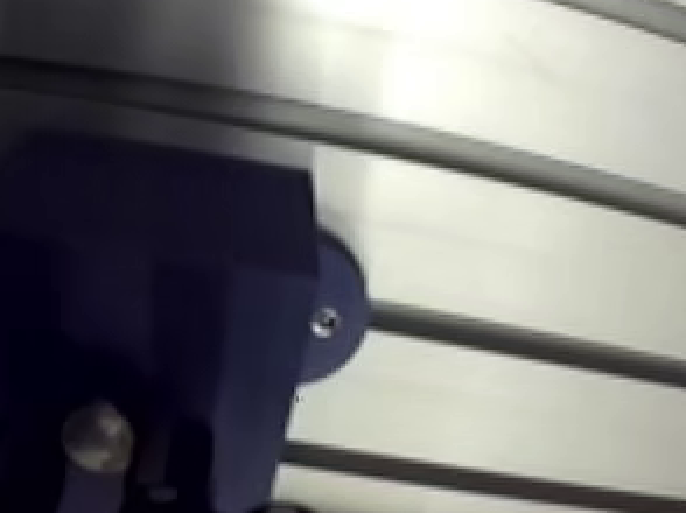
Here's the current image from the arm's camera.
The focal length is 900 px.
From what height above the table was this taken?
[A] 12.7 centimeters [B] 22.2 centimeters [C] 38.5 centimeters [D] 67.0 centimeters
[B]
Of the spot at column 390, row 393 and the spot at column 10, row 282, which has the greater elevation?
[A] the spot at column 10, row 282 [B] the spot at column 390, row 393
[A]
